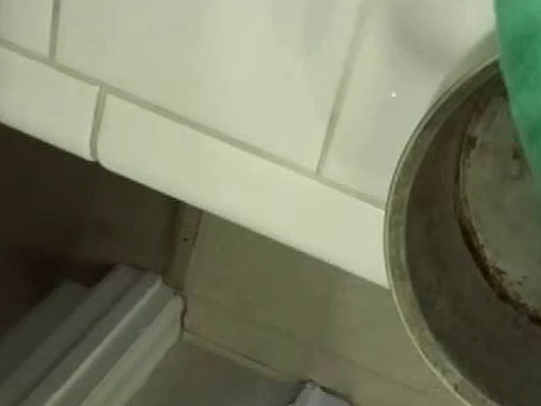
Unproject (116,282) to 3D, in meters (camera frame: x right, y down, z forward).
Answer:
(-0.225, 0.123, 1.534)

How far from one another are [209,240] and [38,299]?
0.303 meters

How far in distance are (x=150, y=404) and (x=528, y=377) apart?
1.143 metres

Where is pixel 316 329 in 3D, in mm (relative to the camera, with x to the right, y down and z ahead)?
(71, 197, 1501)

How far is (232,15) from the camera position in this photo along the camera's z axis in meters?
0.359

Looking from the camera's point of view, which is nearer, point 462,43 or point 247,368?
point 462,43

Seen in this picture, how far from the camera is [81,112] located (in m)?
0.403

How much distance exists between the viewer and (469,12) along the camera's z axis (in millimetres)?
323

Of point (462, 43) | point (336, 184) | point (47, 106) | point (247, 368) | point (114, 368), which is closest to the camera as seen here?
point (462, 43)

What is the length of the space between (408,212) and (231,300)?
124.5 centimetres

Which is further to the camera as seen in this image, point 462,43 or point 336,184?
point 336,184

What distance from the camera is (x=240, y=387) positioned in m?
1.498

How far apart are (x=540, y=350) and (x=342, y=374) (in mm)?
1200

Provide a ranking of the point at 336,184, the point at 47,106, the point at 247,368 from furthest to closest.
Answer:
the point at 247,368 → the point at 47,106 → the point at 336,184

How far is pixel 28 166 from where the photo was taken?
149.9 centimetres

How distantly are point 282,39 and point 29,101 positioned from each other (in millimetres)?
113

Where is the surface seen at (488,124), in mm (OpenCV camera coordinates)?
(75, -28, 330)

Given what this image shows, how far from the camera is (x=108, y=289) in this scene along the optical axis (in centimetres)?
152.1

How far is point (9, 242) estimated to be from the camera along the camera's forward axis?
62.19 inches

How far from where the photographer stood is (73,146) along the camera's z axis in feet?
1.356

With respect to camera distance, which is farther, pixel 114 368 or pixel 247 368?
pixel 247 368

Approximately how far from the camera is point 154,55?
379mm

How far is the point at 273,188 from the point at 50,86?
9.4 centimetres
